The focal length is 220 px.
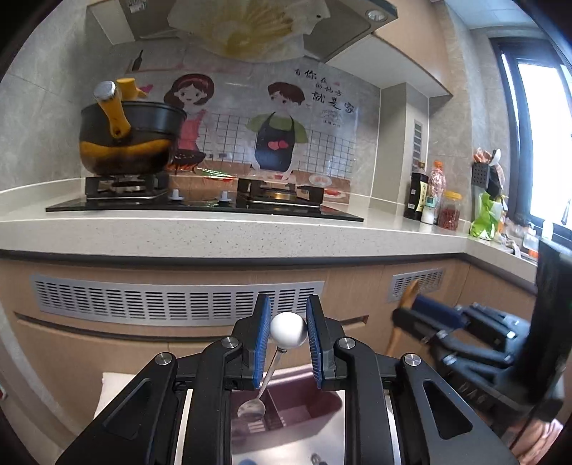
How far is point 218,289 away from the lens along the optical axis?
1.085 feet

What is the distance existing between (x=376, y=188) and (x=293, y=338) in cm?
108.4

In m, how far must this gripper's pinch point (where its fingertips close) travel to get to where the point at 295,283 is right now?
0.251

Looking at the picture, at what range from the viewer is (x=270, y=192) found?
59.7 centimetres

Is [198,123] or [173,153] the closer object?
[173,153]

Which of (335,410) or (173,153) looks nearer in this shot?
(335,410)

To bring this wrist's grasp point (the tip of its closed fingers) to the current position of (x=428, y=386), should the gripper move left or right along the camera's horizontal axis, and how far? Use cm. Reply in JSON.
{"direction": "right", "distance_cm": 4.8}

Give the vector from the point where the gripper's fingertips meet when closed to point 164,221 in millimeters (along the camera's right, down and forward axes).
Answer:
(-157, -60, 121)

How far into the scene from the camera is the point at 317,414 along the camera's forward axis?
0.975ft

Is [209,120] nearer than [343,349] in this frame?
No

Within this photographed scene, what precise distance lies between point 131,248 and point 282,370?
1.266 feet

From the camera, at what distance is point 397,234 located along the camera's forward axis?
0.401 meters

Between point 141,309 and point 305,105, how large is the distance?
940 millimetres

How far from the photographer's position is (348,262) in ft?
1.341

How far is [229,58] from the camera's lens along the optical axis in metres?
0.649

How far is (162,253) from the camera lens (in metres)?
0.262

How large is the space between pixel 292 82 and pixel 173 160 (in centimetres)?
59.8

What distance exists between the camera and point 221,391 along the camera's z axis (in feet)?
0.177

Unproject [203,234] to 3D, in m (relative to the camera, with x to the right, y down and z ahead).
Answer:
(-0.110, -0.009, 0.276)

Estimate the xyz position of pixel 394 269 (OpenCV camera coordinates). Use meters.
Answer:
(0.253, 0.066, 0.470)

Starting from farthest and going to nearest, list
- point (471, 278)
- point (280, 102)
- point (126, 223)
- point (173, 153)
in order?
point (280, 102), point (471, 278), point (173, 153), point (126, 223)

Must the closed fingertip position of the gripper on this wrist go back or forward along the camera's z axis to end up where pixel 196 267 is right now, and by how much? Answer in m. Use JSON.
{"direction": "forward", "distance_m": 0.178}

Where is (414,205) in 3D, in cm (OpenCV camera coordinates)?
(56.5, -15.9, 84.7)

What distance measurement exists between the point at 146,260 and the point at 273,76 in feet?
2.862

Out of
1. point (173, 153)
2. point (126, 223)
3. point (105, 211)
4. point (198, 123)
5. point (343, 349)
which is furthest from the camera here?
point (198, 123)

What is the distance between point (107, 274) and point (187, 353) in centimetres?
20.4

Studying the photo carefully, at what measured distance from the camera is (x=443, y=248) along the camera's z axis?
497 mm
